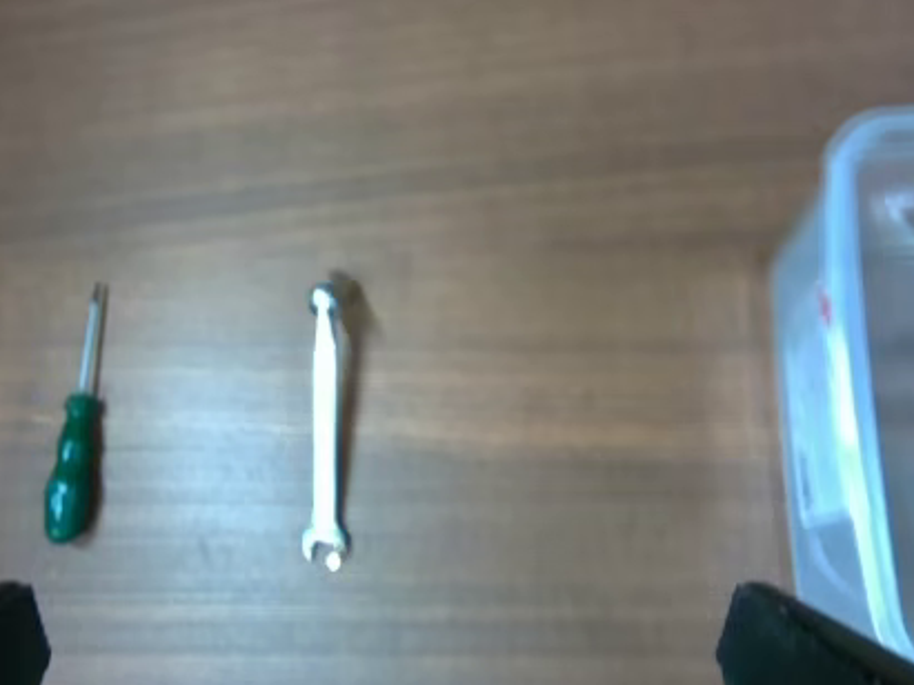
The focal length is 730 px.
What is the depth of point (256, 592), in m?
0.336
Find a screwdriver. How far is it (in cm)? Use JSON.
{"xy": [72, 483], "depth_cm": 34.8}
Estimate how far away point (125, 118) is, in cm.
42.0
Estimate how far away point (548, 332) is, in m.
0.344
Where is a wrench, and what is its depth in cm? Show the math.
Location: (325, 534)
Endpoints: (325, 283), (325, 566)
Apparent size = 566 - 283 = 283 px
Real size ≈ 13.1 cm
Depth = focal length · real size / apparent size = 730 · 13.1 / 283 = 33.8 cm
